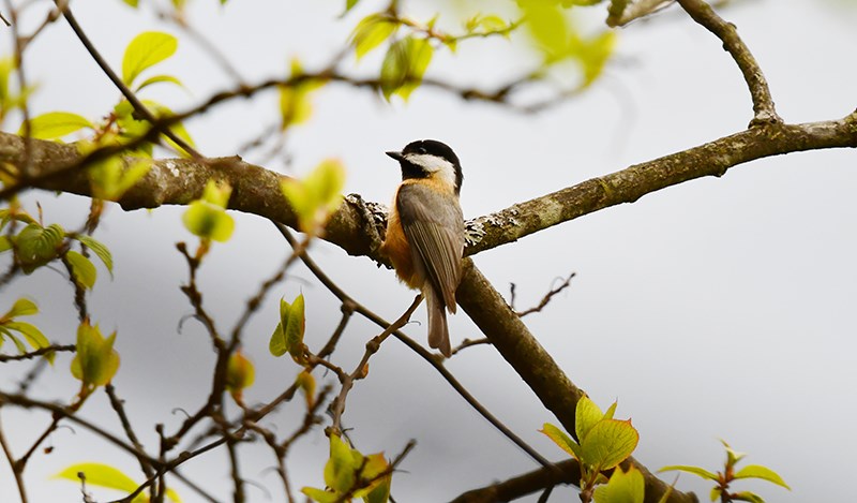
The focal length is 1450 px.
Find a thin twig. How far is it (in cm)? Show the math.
Pixel: (416, 349)
Opposite edges: (274, 224), (549, 464)
Apparent span = √((549 − 274)² + (464 − 224)²) = 365 px
Real span ≈ 18.7 cm
Distance = focal length × real span / apparent span = 1450 × 18.7 / 365 = 74.3 cm
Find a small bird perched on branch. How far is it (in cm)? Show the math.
Pixel: (429, 232)
Opposite edges: (422, 139), (435, 348)
Apparent span = √((435 − 422)² + (348 − 139)²) = 209 px
Real span ≈ 13.0 cm
Distance = focal length × real span / apparent span = 1450 × 13.0 / 209 = 90.2 cm
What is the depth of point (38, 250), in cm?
58.7
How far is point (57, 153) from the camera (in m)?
0.601
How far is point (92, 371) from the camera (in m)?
0.513
